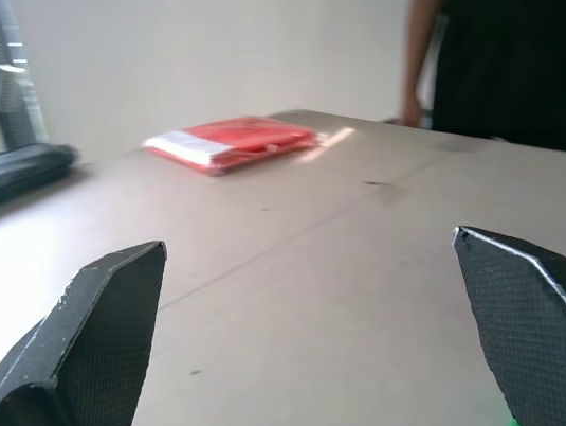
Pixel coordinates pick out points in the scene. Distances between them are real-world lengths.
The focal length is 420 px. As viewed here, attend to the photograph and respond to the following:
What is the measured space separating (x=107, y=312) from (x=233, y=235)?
0.325 metres

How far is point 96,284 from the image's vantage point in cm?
7.0

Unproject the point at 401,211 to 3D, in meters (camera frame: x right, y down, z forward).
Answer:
(0.122, -0.001, 0.435)

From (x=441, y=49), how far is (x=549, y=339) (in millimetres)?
989

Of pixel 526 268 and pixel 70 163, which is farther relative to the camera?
pixel 70 163

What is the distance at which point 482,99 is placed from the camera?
0.906 m

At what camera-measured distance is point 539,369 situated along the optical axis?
0.071m

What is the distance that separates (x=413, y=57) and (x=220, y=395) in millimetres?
922

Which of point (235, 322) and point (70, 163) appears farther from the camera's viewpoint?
point (70, 163)

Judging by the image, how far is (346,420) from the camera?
203 millimetres

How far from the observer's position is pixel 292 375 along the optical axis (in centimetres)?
23.2

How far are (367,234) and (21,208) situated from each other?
1.265 feet

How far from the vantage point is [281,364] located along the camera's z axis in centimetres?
24.0

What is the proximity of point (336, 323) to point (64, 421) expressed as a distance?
0.230 m

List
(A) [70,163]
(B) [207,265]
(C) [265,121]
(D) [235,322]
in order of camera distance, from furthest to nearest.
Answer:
(C) [265,121] → (A) [70,163] → (B) [207,265] → (D) [235,322]

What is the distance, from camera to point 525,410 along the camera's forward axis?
0.242 ft

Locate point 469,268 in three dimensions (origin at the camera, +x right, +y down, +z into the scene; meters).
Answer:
(0.043, 0.013, 0.096)

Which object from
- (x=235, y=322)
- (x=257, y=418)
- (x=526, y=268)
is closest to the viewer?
(x=526, y=268)

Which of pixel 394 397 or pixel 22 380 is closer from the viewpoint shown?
pixel 22 380

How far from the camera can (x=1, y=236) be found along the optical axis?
0.410 meters

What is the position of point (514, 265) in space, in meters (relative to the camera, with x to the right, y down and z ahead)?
(0.043, 0.010, 0.078)

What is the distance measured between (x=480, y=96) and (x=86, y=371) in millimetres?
997

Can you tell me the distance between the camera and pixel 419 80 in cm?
97.0
